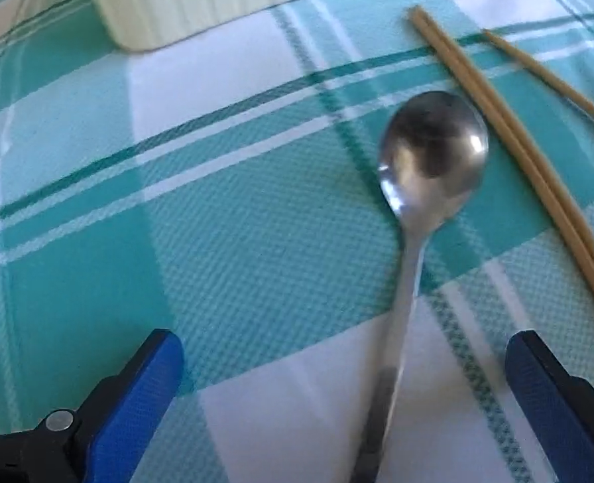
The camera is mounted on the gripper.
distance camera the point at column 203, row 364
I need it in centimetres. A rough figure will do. 12
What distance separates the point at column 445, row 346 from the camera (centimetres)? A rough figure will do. 11
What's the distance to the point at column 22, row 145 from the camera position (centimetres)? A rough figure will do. 16
